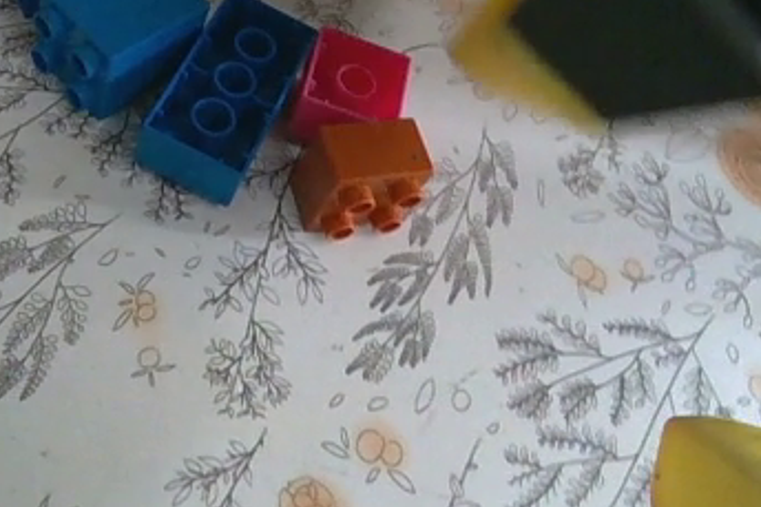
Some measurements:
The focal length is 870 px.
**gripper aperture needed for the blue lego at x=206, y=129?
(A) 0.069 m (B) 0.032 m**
B

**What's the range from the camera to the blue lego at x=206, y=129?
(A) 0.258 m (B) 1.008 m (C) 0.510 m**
A

